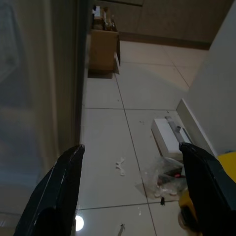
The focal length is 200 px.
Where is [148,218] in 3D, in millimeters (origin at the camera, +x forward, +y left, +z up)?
(865, -129, -430)

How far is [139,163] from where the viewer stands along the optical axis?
1045 millimetres

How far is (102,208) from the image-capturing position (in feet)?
2.82

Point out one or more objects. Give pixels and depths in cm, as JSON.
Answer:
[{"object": "plastic bag", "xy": [167, 175], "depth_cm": 98.2}]

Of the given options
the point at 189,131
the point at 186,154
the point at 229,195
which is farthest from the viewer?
the point at 189,131

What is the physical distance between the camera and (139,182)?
38.13 inches

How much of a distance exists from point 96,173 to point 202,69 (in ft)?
2.69

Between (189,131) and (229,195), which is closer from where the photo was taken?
(229,195)

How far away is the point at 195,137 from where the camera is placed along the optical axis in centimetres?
119.6

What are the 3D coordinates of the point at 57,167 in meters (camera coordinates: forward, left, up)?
(0.084, 0.025, -0.021)

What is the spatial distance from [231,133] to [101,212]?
27.19 inches

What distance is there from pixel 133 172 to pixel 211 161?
0.95m

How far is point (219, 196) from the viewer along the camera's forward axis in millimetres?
71

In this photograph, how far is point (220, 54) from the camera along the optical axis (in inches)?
39.73

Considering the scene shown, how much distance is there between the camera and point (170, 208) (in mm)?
911

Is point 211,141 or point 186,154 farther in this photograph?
point 211,141

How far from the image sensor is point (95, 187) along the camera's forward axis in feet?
3.01

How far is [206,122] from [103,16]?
983 millimetres
